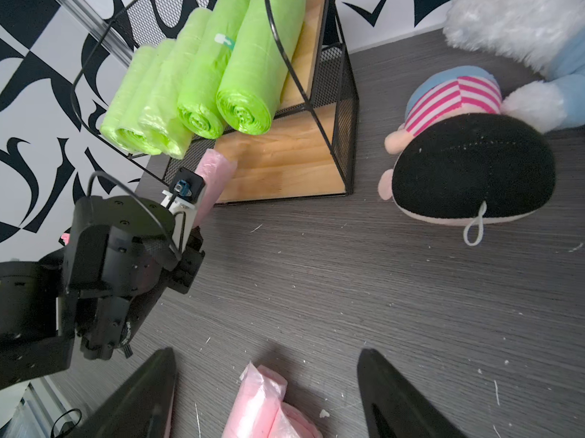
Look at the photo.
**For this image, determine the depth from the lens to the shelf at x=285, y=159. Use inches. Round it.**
16 inches

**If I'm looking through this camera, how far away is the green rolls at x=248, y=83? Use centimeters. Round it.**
19 centimeters

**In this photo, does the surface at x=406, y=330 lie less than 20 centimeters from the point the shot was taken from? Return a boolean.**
false

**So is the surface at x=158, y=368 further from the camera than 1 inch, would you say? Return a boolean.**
true

